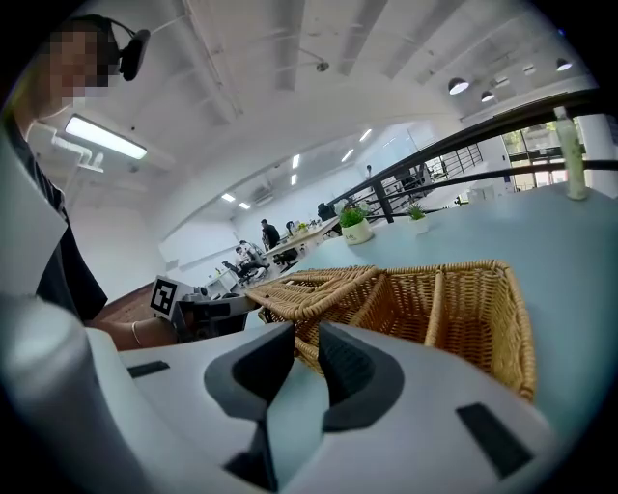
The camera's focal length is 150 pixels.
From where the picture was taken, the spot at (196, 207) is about 2.3 m away.
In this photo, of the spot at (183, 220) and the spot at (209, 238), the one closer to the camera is the spot at (183, 220).
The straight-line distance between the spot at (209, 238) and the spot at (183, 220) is 2.2 m.
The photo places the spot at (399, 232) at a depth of 0.5 m.
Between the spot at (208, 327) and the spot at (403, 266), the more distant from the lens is the spot at (403, 266).
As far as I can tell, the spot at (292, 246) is 2.0 m from the camera.
